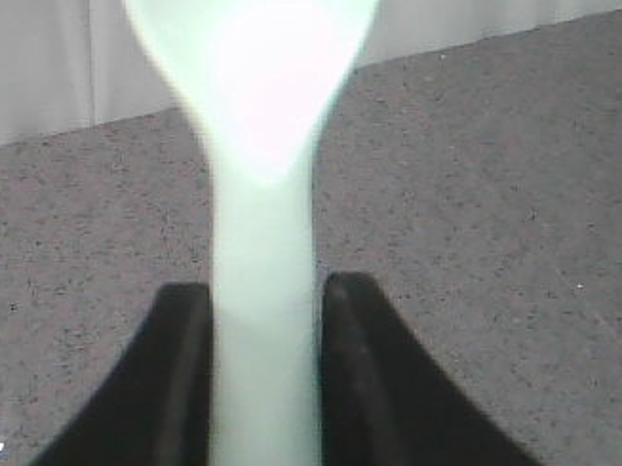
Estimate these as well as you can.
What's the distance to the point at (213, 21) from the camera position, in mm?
134 mm, roughly.
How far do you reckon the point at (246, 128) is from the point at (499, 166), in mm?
About 632 mm.
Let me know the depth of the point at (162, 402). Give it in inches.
Estimated at 3.5 in.
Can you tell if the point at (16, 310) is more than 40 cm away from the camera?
yep
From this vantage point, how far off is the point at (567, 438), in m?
The camera is 0.568 m from the point at (567, 438).
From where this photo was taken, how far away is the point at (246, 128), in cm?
Roughly 11.8 cm.
